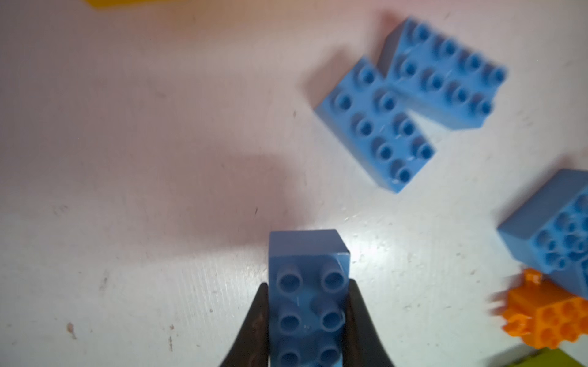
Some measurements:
What's the depth of the blue lego @ (307, 279) in this frame, in mm?
About 80 millimetres
What's the depth of the point at (62, 155) in this frame, in mm?
About 109 millimetres
What's the depth of the point at (306, 215) in this frame, in mm?
About 130 millimetres
